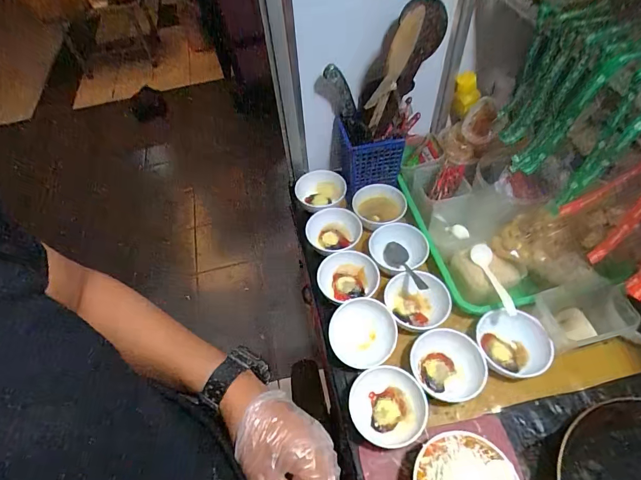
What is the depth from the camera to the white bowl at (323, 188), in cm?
70.5
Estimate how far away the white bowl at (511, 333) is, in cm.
51.5
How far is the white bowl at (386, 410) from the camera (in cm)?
47.8
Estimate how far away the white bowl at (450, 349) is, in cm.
50.4
